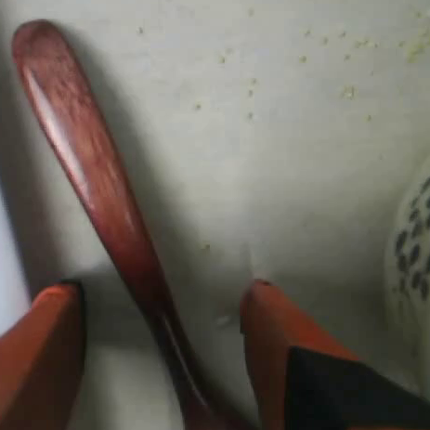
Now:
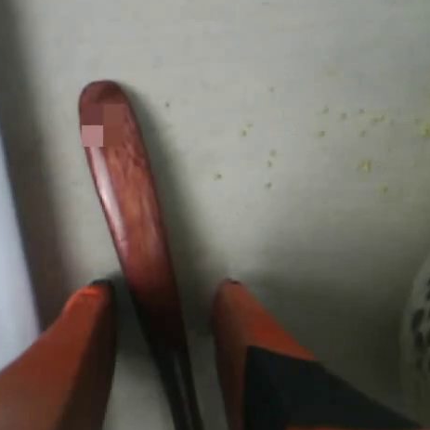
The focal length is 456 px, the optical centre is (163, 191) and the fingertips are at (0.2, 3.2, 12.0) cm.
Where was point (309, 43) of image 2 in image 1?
out of view
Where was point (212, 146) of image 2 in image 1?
[189, 75]
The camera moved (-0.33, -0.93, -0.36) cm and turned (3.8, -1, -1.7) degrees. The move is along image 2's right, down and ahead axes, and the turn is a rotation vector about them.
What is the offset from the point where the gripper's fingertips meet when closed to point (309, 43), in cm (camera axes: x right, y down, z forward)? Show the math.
Same point in image 1: out of view, so can't triangulate
Depth: about 11.7 cm
Right of the camera = (x - centre x) * depth / focal length = (309 - 163) * 11.7 / 456 = 3.7 cm
Down from the camera = (y - centre y) * depth / focal length = (43 - 191) * 11.7 / 456 = -3.8 cm
Offset = (right, down, depth) - fingertips = (3.7, -3.8, 11.7) - (0.2, 3.2, 12.0) = (3.5, -7.0, -0.3) cm
If I closed now, would that point be between the fingertips? no
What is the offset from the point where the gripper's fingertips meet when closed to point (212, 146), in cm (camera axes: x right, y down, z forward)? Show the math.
Same point in image 1: (189, 75)
Lens distortion: small
Corrected for the turn = (189, 75) rotated by (-3.8, 1, 1.7) degrees = (200, 108)
Shift in y = 108 - 146 = -38 px
Pixels from centre = 108 - 191 = -83 px
Depth = (focal length * move down - pixels from centre * move ahead) / shift = (456 * (-0.93) - (-83) * (-0.36)) / (-38) = (-424.08 - 29.88) / (-38) = -453.96 / (-38) = 11.9 cm
Right of the camera = (x - centre x) * depth / focal length = (212 - 163) * 11.9 / 456 = 1.3 cm
Down from the camera = (y - centre y) * depth / focal length = (146 - 191) * 11.9 / 456 = -1.2 cm
Offset = (right, down, depth) - fingertips = (1.3, -1.2, 11.9) - (0.2, 3.2, 12.0) = (1.1, -4.4, -0.1) cm
If I closed now, would that point be between the fingertips? no
